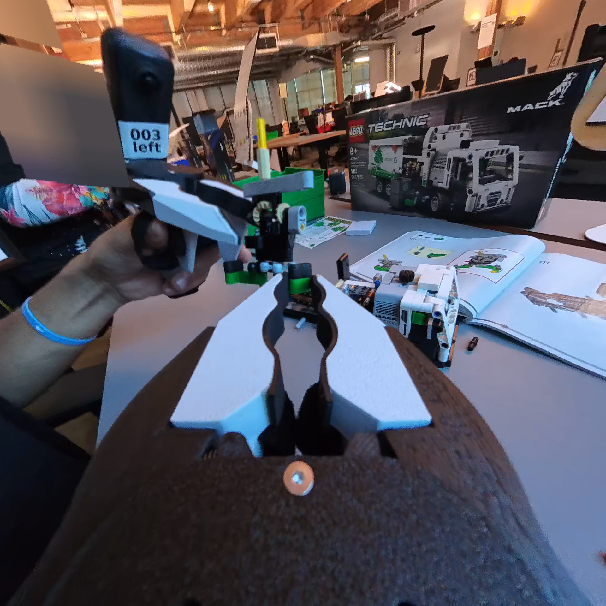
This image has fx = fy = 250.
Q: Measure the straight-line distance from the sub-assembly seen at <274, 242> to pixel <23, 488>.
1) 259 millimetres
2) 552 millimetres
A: 1) 259 millimetres
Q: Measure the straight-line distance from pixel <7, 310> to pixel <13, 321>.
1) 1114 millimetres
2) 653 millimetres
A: 2) 653 millimetres
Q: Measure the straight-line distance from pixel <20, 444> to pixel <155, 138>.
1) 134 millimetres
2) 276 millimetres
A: 2) 276 millimetres
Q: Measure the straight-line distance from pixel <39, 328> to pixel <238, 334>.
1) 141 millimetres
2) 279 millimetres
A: 2) 279 millimetres
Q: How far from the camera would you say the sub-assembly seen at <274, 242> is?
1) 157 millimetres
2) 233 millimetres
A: 1) 157 millimetres
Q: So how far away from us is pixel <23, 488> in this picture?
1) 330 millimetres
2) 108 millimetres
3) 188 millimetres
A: 3) 188 millimetres
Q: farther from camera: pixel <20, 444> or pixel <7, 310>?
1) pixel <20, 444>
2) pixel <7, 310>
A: 2) pixel <7, 310>
